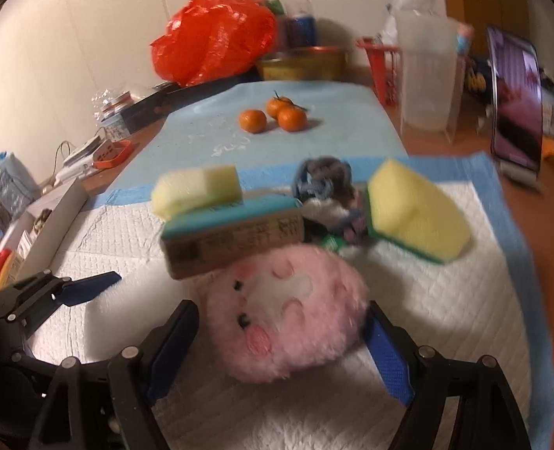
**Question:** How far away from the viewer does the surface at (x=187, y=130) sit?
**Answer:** Roughly 36.6 cm.

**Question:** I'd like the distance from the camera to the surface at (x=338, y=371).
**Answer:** Depth: 10.0 cm.

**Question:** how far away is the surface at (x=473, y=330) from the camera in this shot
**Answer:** About 9.2 cm.

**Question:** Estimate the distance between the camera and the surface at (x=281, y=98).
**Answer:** 29.8 cm, roughly.

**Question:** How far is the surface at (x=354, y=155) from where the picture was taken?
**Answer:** Estimated at 22.2 cm.

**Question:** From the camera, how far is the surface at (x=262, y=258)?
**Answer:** It's 10.5 cm away.

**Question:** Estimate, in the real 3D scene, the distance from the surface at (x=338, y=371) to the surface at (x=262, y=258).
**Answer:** My estimate is 6.8 cm.

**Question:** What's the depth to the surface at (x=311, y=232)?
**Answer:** That's 15.3 cm.

